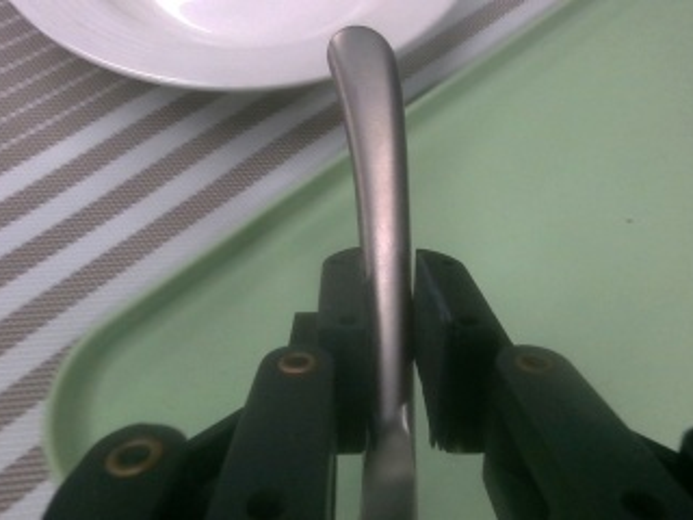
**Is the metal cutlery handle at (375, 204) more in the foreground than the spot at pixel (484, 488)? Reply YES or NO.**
YES

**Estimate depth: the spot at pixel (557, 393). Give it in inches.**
2.5

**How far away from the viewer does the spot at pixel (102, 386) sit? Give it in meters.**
0.154

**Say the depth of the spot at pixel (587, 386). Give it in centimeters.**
6.5

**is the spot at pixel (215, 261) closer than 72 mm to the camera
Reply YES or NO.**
NO

